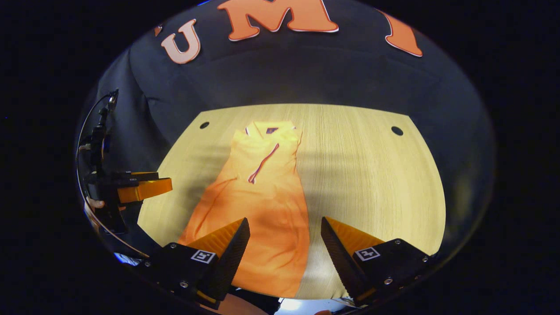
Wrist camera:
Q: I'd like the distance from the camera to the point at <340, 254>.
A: 74 millimetres
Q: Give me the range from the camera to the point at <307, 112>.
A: 563 millimetres
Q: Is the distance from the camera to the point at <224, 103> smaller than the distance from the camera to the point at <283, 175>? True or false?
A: false
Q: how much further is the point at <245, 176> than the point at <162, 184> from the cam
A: 164 millimetres
